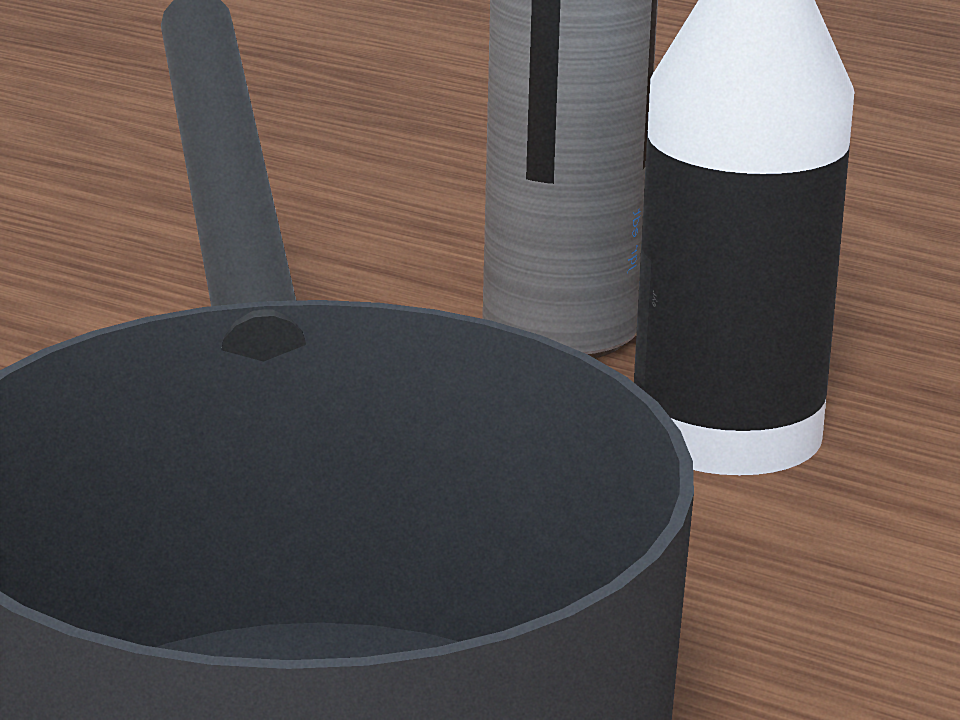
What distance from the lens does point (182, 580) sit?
24.84 inches

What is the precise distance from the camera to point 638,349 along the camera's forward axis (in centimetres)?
74.5

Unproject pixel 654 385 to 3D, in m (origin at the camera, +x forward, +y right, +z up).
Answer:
(0.737, 0.053, -0.008)

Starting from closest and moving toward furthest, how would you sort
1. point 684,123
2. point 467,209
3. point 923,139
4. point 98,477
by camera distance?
point 98,477
point 684,123
point 467,209
point 923,139

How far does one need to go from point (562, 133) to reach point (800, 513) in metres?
0.144

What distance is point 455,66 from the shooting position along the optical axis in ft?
3.527

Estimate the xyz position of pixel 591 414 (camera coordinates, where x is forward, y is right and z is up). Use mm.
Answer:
(586, 27, -13)

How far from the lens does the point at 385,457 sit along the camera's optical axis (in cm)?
62.6

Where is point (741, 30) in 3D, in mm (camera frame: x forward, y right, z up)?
(689, 74, 93)

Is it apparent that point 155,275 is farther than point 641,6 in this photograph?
Yes

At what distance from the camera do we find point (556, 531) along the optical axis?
0.608 m

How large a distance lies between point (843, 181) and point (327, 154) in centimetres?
31.0

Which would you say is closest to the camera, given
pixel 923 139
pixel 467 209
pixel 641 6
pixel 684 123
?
pixel 684 123

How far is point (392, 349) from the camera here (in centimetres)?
61.3

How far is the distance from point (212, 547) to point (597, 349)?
20.8 cm

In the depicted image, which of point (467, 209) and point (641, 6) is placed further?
point (467, 209)

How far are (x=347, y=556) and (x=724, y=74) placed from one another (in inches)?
6.90

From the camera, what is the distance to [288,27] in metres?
1.120

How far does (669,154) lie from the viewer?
0.705 m

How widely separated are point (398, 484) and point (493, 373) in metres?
0.044

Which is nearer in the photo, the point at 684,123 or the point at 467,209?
the point at 684,123

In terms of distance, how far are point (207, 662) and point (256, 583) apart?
179 millimetres

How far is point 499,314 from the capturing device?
0.805 m
